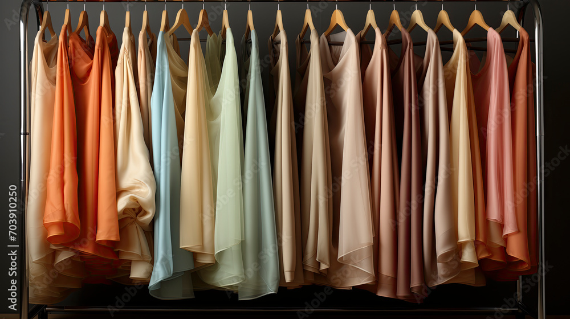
the pale mint green dress at (258, 185) range from camera (meters) ... 1.78
the orange dress at (95, 151) range from camera (meters) ... 1.73
the ivory garment at (39, 174) range from camera (meters) ... 1.70
the light blue dress at (167, 191) range from camera (meters) ... 1.72
